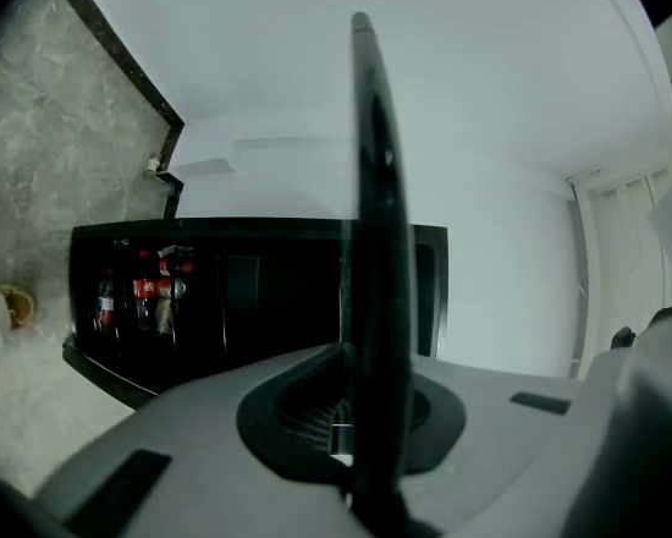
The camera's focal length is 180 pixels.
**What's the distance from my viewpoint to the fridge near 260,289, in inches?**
22.2 inches

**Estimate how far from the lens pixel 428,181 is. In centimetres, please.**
67.5 centimetres

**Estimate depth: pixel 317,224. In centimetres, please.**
29.5 centimetres

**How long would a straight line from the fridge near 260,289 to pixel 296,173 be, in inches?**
18.7 inches

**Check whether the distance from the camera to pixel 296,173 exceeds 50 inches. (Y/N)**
N

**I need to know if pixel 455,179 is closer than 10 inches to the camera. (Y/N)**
N

